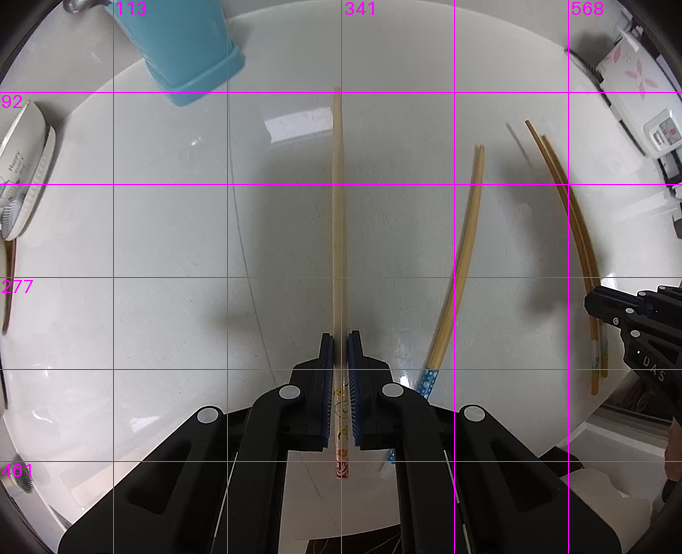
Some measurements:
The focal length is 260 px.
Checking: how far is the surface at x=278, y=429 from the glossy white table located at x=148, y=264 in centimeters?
16
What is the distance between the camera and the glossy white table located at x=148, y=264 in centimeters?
15
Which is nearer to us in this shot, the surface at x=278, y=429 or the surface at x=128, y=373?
surface at x=278, y=429
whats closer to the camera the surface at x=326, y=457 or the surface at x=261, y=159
surface at x=326, y=457
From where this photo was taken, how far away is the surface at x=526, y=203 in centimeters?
17
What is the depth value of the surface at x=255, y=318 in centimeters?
15
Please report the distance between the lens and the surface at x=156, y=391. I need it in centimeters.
14
